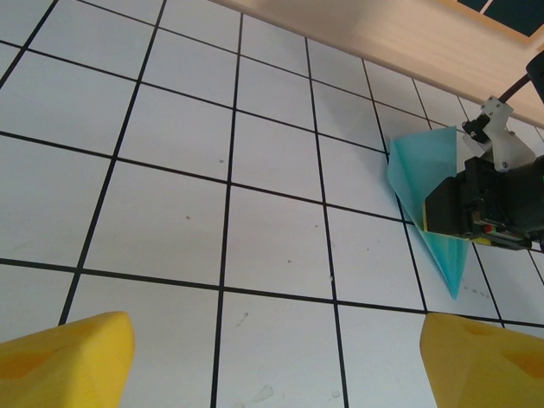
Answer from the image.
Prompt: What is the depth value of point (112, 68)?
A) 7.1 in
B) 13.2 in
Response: B)

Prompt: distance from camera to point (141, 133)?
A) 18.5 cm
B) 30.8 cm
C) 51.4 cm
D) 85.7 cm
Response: B)

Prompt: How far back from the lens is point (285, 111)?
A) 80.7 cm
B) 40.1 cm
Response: B)

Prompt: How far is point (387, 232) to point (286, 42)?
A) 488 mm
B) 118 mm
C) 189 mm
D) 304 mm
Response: D)

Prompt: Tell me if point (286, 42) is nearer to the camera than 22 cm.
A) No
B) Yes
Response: A)

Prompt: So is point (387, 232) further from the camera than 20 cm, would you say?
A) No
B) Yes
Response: B)

